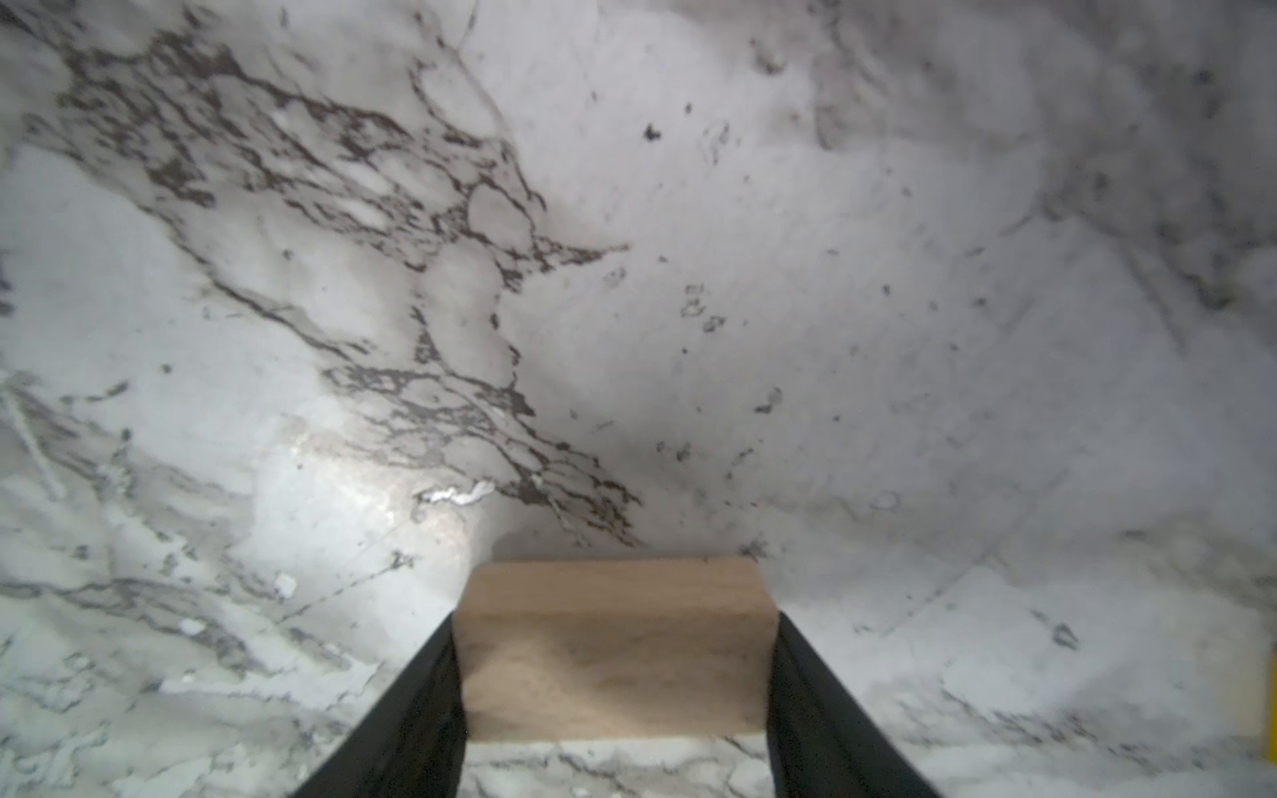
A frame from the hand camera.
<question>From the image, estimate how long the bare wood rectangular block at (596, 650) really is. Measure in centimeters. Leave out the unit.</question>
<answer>5.9</answer>
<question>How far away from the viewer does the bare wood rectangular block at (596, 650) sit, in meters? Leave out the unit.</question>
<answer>0.083</answer>
